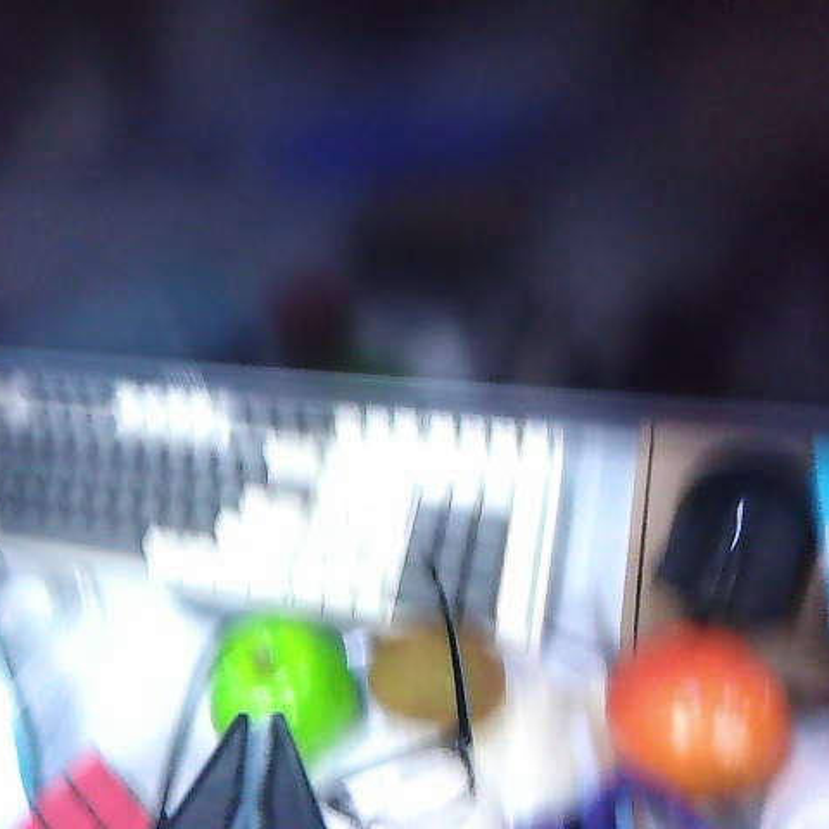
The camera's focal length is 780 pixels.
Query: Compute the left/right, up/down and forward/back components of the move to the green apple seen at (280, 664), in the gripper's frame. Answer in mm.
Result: left: 21, then down: 230, then forward: 206
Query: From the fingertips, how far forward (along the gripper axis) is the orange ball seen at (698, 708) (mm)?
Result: 163
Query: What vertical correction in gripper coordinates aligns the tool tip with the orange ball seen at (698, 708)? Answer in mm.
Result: down: 204
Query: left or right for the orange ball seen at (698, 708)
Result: right
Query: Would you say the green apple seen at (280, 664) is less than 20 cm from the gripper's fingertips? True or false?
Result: False.
